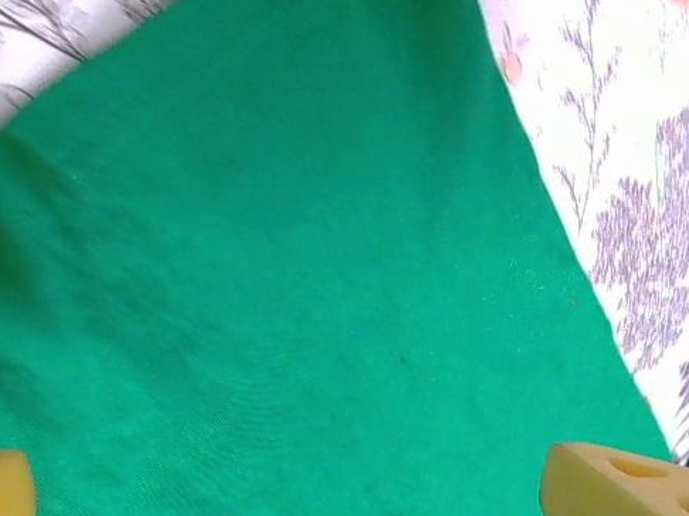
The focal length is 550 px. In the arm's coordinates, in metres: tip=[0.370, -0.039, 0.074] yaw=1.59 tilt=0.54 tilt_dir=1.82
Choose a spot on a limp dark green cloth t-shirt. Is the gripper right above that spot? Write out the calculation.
Limp dark green cloth t-shirt: at (257, 279)
Spot straight below the gripper: (169, 341)
Gap right in the image ≈ 0.025 m
Gap up in the image ≈ 0.012 m
Image right, in the arm's axes = (cos(yaw), sin(yaw)) = (cos(1.59), sin(1.59)) = (-0.019, 1.000)
Image up, in the arm's axes = (-sin(yaw), cos(yaw)) = (-1.000, -0.019)
Move = gap right · image right + gap up · image up = 0.025 · (-0.019, 1.000) + 0.012 · (-1.000, -0.019) = (-0.012, 0.025) m
Goal = tip + move = (0.370, -0.039) + (-0.012, 0.025) = (0.358, -0.014) m
Length of the move = √((-0.012)² + 0.025²) = 0.028 m
Lined up (within 0.02 m)? 0.028 ≥ 0.02, so no
